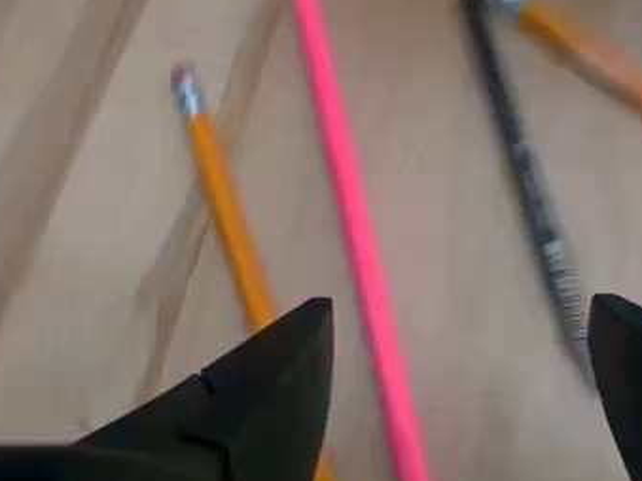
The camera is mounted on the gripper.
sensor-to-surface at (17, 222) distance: 7.5 inches
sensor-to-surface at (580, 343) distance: 6.2 inches
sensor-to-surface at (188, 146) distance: 7.6 inches
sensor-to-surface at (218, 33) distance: 8.2 inches
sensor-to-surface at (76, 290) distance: 7.1 inches
